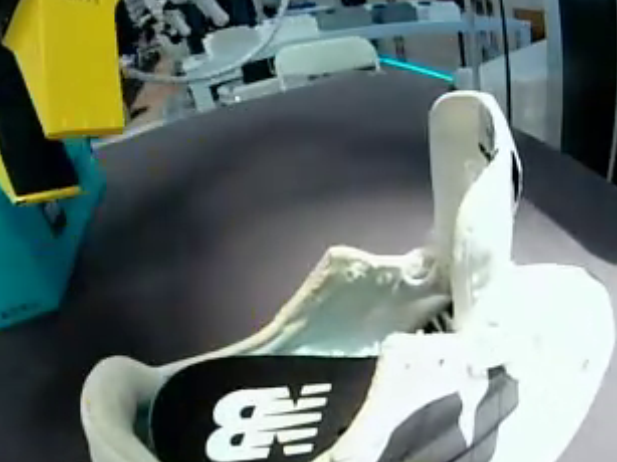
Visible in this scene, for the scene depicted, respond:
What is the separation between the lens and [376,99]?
792 mm

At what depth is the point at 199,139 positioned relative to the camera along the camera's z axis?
76.1cm

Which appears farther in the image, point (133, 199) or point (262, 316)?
point (133, 199)

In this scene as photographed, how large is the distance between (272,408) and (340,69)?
1.802 meters

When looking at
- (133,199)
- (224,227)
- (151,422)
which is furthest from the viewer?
(133,199)

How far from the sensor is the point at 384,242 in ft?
1.243

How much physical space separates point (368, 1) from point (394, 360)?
569.3 cm

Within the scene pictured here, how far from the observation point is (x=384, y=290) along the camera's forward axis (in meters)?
0.171

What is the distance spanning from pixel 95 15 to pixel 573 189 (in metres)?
0.483

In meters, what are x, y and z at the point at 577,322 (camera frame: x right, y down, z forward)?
(0.135, 0.037, 0.177)

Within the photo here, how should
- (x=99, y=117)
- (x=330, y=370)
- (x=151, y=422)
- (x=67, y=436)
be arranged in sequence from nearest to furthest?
(x=99, y=117)
(x=151, y=422)
(x=330, y=370)
(x=67, y=436)

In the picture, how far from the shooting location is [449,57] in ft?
12.977

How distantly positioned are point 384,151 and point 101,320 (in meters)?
0.402

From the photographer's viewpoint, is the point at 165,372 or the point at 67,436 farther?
the point at 67,436

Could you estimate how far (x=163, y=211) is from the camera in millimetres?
514

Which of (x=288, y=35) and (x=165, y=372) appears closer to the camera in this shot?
(x=165, y=372)

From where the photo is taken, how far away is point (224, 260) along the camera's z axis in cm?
39.4

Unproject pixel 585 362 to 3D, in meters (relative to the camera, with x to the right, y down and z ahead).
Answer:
(0.137, 0.054, 0.167)

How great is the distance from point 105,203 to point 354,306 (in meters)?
0.530

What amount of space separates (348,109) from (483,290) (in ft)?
2.202

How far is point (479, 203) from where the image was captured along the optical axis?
0.121 meters

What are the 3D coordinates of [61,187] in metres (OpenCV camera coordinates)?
(-0.072, -0.016, 0.110)

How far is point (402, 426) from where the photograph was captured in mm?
127
